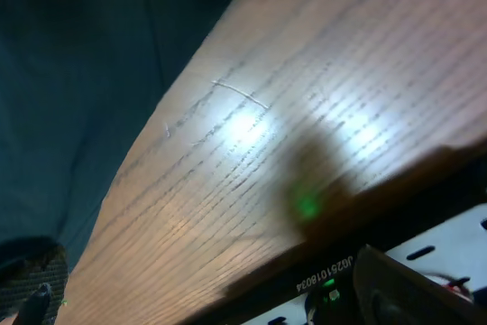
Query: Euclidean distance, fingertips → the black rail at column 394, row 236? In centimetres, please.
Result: 12.9 centimetres
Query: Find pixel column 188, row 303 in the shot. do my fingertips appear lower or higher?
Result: higher
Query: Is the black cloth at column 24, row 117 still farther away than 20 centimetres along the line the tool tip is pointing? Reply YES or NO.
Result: NO
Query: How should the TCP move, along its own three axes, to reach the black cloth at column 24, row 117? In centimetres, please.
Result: 10.8 centimetres left, 2.4 centimetres up and 9.0 centimetres forward
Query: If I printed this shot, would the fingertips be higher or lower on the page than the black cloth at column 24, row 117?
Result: lower
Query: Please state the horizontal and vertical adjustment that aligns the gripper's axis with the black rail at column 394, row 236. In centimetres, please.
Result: 10.6 centimetres right and 3.8 centimetres down
